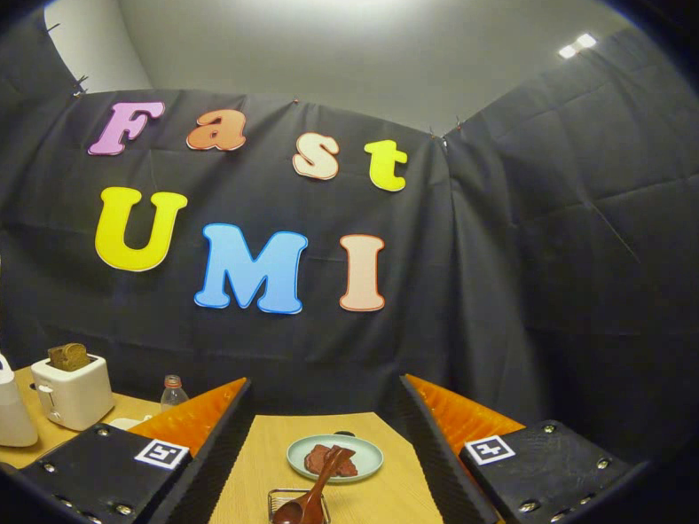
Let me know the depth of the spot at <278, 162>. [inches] 37.7 inches
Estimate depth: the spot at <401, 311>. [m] 0.969 metres
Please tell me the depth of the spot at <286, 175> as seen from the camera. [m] 0.956 metres
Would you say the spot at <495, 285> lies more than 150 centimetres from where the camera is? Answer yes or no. no
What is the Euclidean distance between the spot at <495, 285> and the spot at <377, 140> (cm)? 81.9 centimetres
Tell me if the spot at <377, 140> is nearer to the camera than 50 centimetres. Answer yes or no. no
